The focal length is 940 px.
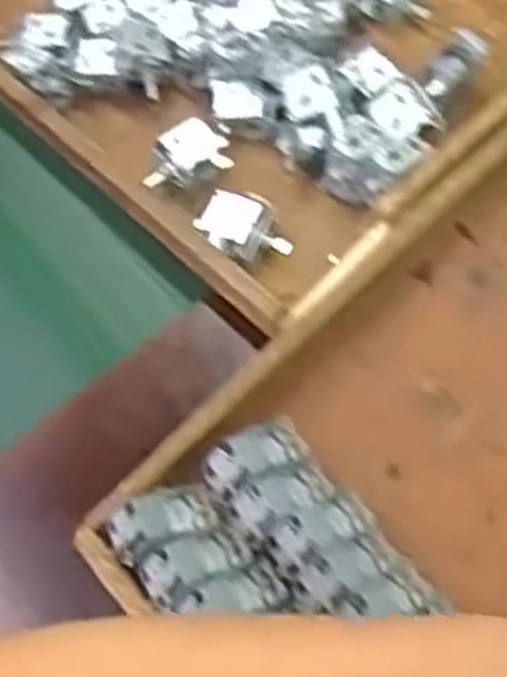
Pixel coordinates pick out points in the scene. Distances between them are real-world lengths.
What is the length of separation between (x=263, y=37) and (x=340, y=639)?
1.377 ft

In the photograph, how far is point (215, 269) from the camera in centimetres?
57.0

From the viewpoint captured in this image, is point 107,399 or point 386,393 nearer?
point 386,393

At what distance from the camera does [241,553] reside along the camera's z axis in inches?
19.09

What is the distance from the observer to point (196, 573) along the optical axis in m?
0.457

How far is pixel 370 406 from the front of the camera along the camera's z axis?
0.516m

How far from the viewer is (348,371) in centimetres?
52.3

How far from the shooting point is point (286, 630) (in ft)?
1.067

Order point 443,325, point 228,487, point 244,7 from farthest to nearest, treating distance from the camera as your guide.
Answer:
1. point 244,7
2. point 443,325
3. point 228,487

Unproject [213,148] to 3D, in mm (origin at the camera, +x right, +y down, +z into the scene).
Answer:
(-26, -124, 608)

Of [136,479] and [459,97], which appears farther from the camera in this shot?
[459,97]

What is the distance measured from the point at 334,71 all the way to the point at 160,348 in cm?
21.3

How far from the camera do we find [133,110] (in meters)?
0.644

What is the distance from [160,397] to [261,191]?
0.493 feet

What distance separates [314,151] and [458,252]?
119 millimetres

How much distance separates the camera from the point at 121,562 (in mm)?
483

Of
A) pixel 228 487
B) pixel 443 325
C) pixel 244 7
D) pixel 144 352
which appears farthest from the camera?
pixel 244 7

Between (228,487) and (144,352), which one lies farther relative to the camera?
(144,352)

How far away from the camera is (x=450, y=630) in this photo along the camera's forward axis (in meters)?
0.331

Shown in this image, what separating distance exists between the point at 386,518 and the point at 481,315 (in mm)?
125

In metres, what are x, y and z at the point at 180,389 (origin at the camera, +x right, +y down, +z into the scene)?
(-0.044, 0.030, 0.572)

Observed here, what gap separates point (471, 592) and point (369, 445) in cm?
9.1

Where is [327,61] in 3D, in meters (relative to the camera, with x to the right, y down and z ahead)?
(0.049, -0.181, 0.607)
